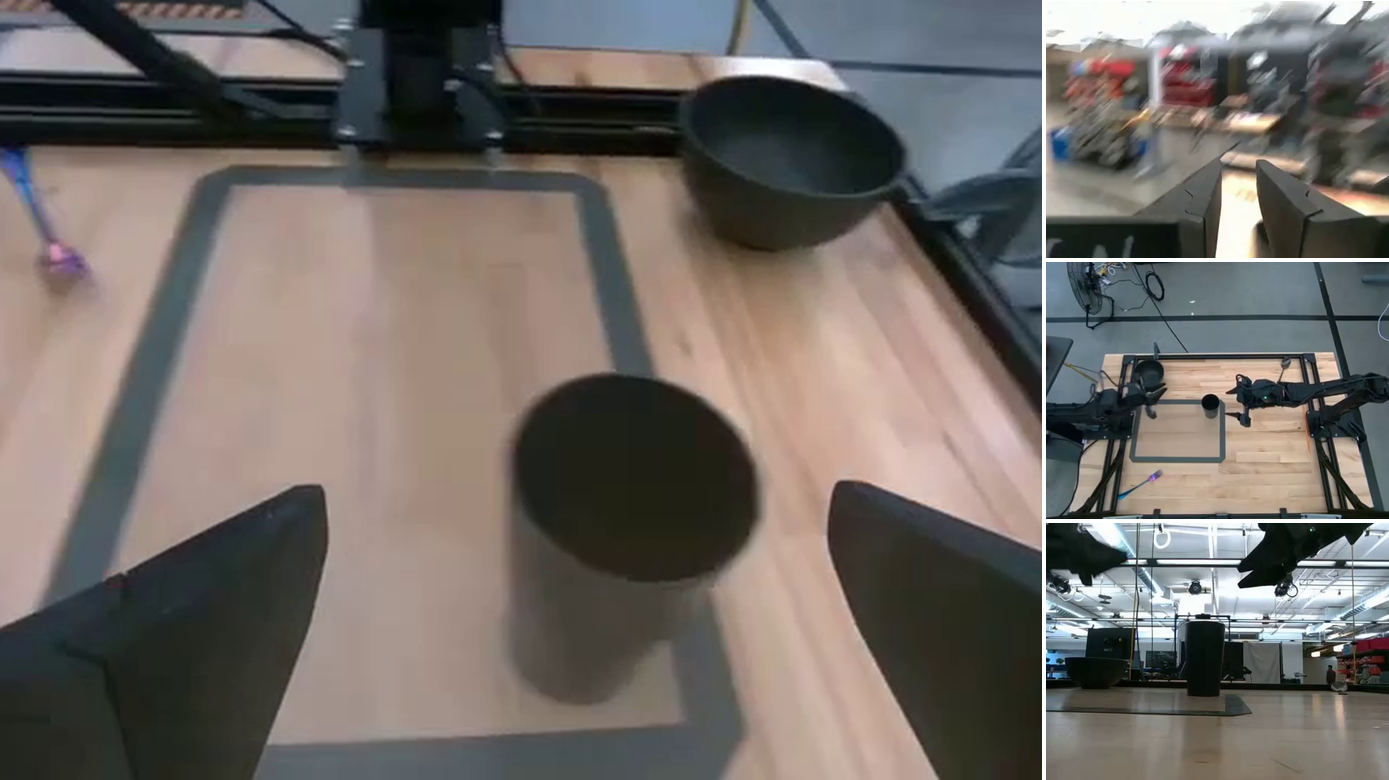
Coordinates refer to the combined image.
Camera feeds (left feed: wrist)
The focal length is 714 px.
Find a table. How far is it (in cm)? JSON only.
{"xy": [414, 497], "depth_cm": 34.8}
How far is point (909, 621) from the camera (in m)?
0.089
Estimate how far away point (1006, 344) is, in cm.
44.1
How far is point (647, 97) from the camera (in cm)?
58.6
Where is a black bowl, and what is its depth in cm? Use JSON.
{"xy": [790, 151], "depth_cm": 52.1}
